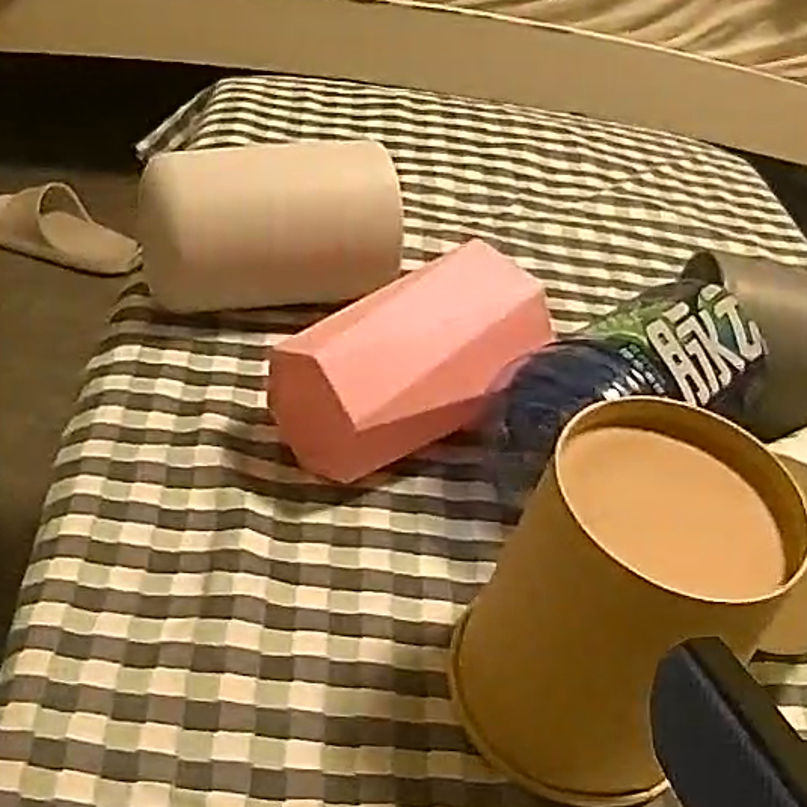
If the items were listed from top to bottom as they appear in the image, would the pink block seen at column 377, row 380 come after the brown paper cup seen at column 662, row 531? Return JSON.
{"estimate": "no"}
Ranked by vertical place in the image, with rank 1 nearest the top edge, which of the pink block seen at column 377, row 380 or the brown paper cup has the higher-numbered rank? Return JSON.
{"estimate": "the brown paper cup"}
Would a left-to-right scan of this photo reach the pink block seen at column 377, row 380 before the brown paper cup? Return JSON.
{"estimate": "yes"}
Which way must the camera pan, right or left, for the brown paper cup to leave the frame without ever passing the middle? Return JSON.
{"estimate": "left"}
